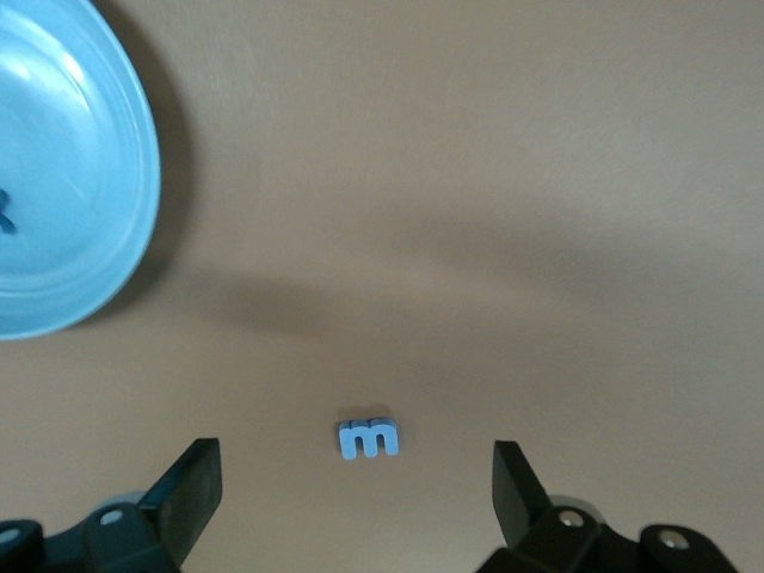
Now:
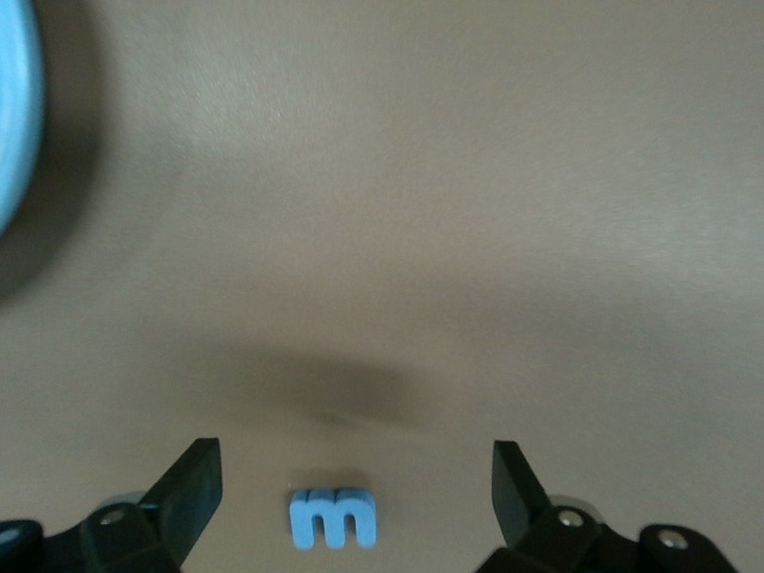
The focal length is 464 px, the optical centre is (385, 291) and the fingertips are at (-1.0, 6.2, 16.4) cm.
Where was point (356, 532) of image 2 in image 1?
[385, 445]
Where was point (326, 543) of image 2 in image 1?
[365, 454]
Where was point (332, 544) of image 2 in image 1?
[369, 455]
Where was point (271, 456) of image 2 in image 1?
[323, 400]
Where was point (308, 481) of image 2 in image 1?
[350, 415]
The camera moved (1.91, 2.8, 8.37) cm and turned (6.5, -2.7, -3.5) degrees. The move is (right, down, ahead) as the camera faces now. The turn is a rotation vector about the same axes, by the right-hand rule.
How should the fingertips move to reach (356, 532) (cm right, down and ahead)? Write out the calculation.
Same point in image 1: (385, 445)
Lens distortion: small
Without the rotation = (385, 445) rotated by (-6.5, 2.7, 3.5) degrees = (396, 506)
Disparity in x = 396 - 356 = 40 px
Pixels from centre = 396 - 385 = 11 px
Depth = (focal length * move right - pixels from centre * move ahead) / disparity = (464 * 1.91 - 11 * 8.37) / 40 = (886.24 - 92.07) / 40 = 794.17 / 40 = 19.9 cm
Right of the camera = (x - centre x) * depth / focal length = (356 - 385) * 19.9 / 464 = -1.2 cm
Down from the camera = (y - centre y) * depth / focal length = (532 - 291) * 19.9 / 464 = 10.3 cm
From the fingertips = (right, down, depth) - fingertips = (-1.2, 10.3, 19.9) - (-1.0, 6.2, 16.4) = (-0.2, 4.1, 3.5) cm
Would closing now pinch that exact spot? no
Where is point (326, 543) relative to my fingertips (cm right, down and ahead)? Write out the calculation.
Same point in image 1: (365, 454)
Lens distortion: small
Without the rotation = (365, 454) rotated by (-6.5, 2.7, 3.5) degrees = (374, 515)
Disparity in x = 374 - 326 = 48 px
Pixels from centre = 374 - 385 = -11 px
Depth = (focal length * move right - pixels from centre * move ahead) / disparity = (464 * 1.91 - (-11) * 8.37) / 48 = (886.24 - (-92.07)) / 48 = 978.31 / 48 = 20.4 cm
Right of the camera = (x - centre x) * depth / focal length = (326 - 385) * 20.4 / 464 = -2.6 cm
Down from the camera = (y - centre y) * depth / focal length = (543 - 291) * 20.4 / 464 = 11.1 cm
From the fingertips = (right, down, depth) - fingertips = (-2.6, 11.1, 20.4) - (-1.0, 6.2, 16.4) = (-1.6, 4.9, 4.0) cm
Would closing now pinch that exact spot? no
